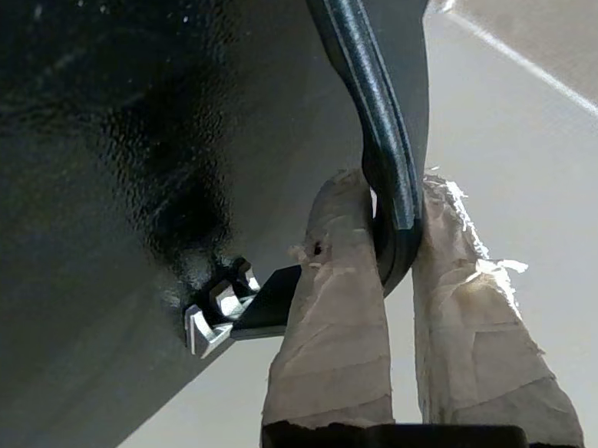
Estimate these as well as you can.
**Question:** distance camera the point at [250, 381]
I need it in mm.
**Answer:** about 322 mm

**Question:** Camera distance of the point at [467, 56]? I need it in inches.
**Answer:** about 16.1 in

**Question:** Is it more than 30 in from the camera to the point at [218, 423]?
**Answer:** no

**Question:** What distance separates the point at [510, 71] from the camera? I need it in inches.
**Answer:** about 15.7 in

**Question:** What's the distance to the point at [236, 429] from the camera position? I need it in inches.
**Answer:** about 12.1 in

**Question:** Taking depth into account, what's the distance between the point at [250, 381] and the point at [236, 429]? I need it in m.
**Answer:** about 0.029 m

